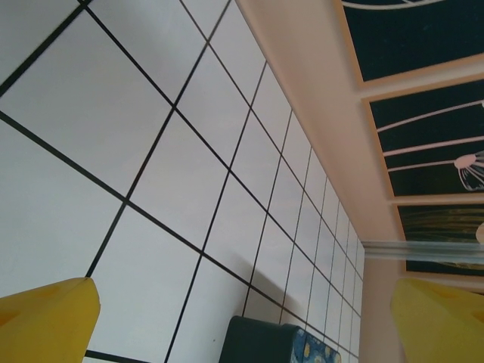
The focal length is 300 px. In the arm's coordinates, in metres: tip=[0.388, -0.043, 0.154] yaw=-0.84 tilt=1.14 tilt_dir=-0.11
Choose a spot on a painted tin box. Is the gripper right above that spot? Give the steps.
Painted tin box: pixel (276, 344)
Spot straight below the gripper: (29, 267)
Error right in the image ~ 0.193 m
Error up in the image ~ -0.082 m
Image right, in the arm's axes = (cos(yaw), sin(yaw)) = (cos(-0.84), sin(-0.84)) = (0.667, -0.745)
Image up, in the arm's axes = (-sin(yaw), cos(yaw)) = (0.745, 0.667)
Move = error right * image right + error up * image up = 0.193 * (0.667, -0.745) + (-0.082) * (0.745, 0.667) = (0.068, -0.198) m
New position = tip + move = (0.388, -0.043) + (0.068, -0.198) = (0.456, -0.241) m
Length of the move = sqrt(0.068**2 + (-0.198)**2) = 0.209 m
Lined up (within 0.02 m)? 0.209 >= 0.02, so no
